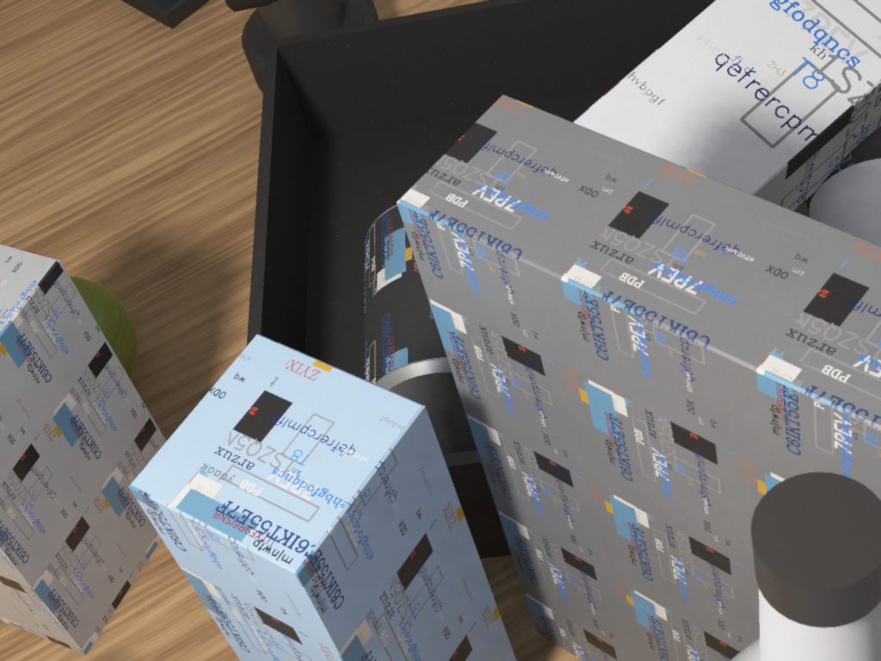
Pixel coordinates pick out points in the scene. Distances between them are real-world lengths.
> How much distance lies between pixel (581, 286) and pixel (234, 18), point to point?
619 millimetres
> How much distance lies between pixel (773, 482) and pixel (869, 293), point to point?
63 millimetres
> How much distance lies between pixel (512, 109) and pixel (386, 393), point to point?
100 millimetres
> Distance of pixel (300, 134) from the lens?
878 millimetres
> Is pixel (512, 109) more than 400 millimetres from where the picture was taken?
yep
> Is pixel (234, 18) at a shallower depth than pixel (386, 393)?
nope
